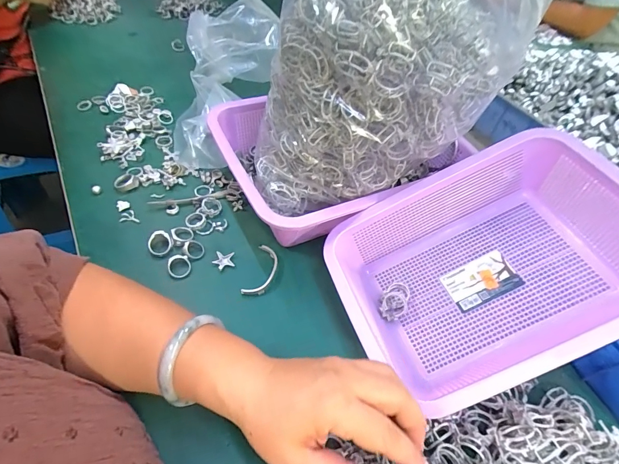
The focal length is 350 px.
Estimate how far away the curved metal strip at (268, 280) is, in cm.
38.4
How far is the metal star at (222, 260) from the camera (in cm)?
39.2
